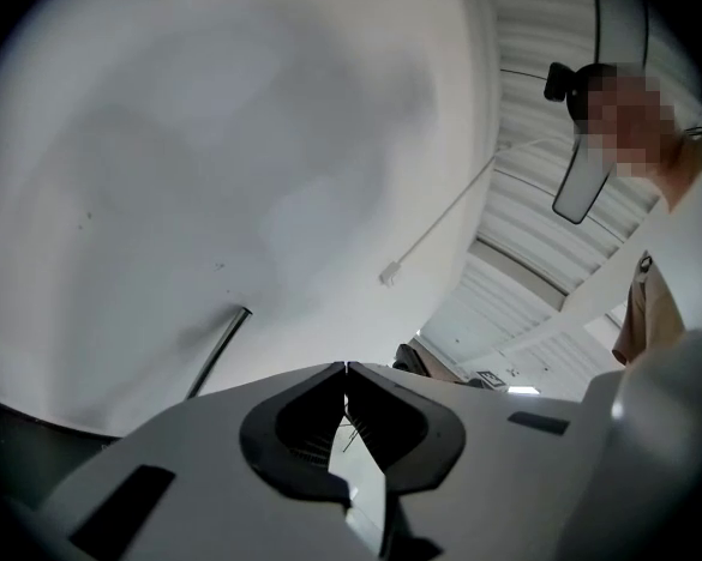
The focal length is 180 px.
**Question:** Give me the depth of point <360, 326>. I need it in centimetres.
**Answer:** roughly 104 cm

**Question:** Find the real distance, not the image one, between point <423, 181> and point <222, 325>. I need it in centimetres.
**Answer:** roughly 93 cm

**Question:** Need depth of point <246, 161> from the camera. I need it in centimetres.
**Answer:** roughly 28 cm

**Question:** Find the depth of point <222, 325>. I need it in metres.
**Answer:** roughly 0.44 m

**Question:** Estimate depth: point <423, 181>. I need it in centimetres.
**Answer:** roughly 71 cm

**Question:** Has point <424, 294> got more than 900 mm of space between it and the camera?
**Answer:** yes

